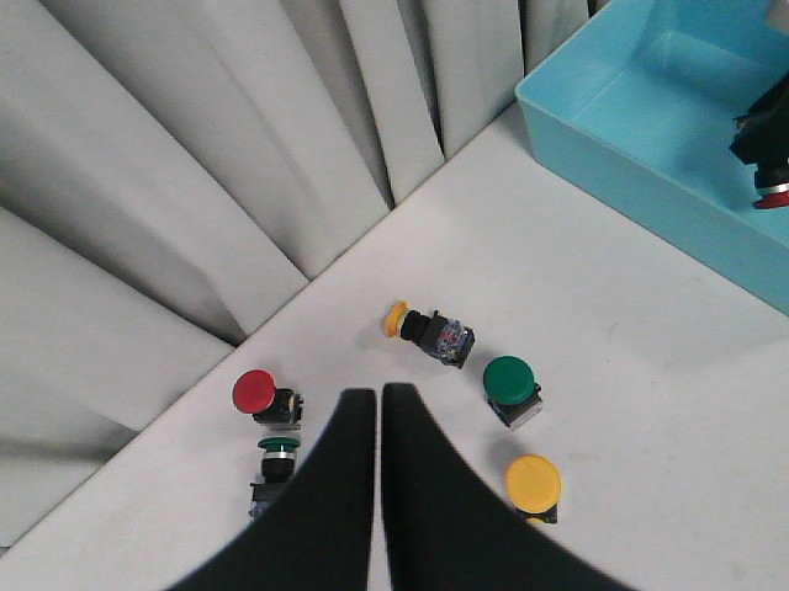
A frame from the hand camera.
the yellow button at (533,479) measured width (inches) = 1.4
